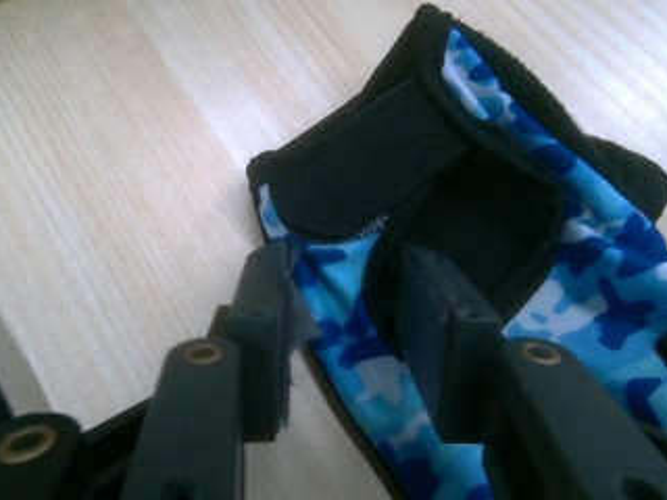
- How long would a straight line from the point at (76, 201) to the point at (259, 315) be in centimetres?
= 7.6
- What's the camera's distance to the point at (522, 217) in centimetres?
= 11.4
- Please report the distance between the lens and the point at (593, 319). [centimetres]
= 9.7
- Tell me which of the point at (21, 78) and the point at (207, 421) sits nearer to the lens.
= point at (207, 421)
